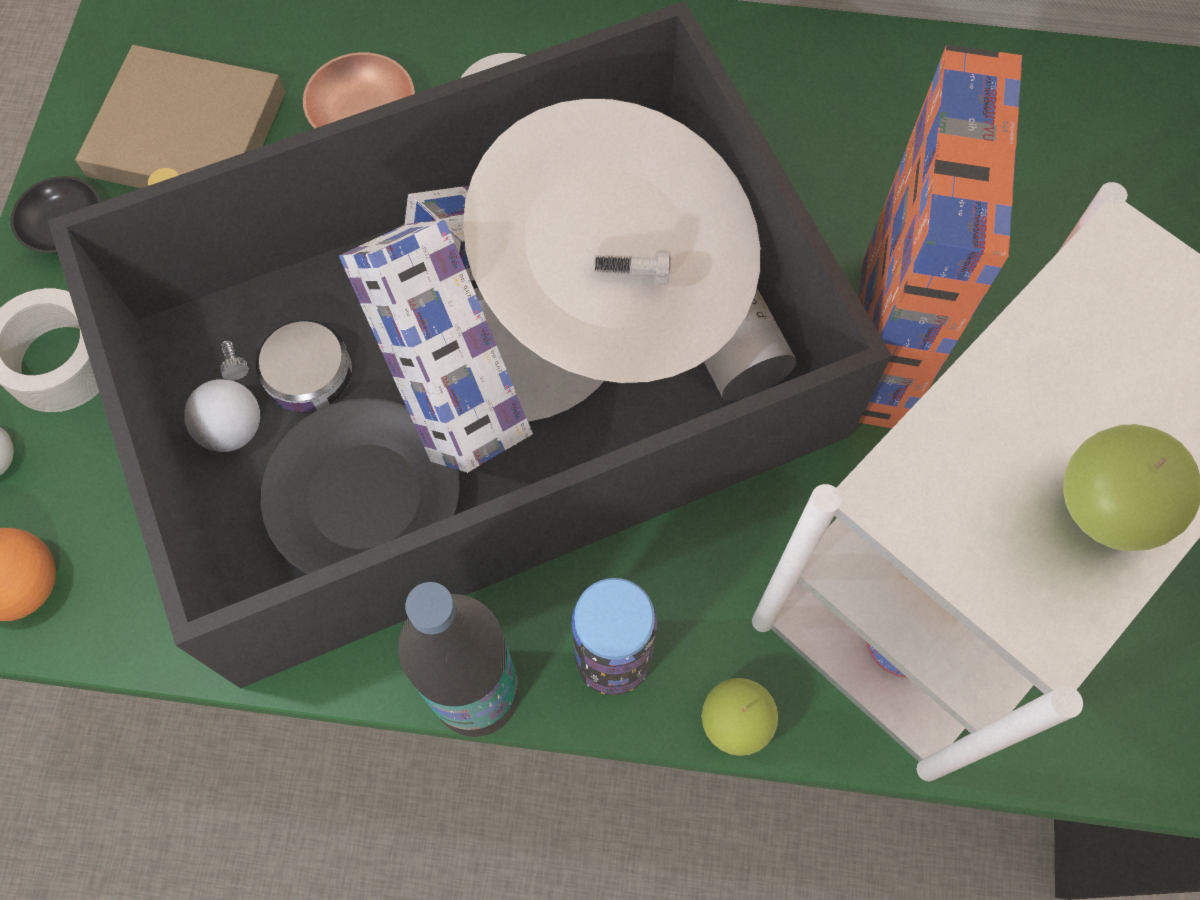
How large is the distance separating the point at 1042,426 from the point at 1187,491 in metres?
0.108

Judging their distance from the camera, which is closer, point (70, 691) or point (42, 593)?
point (42, 593)

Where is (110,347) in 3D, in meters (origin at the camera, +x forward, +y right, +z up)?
(0.996, -0.411, 0.086)

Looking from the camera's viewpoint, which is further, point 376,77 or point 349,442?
point 376,77

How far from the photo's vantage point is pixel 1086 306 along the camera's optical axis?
2.640 feet

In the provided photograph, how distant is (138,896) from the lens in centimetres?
173.5

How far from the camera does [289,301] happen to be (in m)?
1.174

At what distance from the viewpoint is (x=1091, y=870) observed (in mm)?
1612

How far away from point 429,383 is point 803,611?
381 mm

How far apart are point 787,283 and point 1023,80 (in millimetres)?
417

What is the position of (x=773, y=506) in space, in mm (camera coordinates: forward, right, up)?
(1096, 160, -52)

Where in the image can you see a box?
[177, 116]

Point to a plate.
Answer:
(352, 483)

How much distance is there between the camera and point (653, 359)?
1.019 m

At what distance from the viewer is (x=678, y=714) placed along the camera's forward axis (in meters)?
1.025

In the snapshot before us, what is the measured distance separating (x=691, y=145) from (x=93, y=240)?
536 mm

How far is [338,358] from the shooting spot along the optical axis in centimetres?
111.2

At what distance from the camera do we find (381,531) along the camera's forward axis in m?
1.081

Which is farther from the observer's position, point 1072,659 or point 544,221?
point 544,221
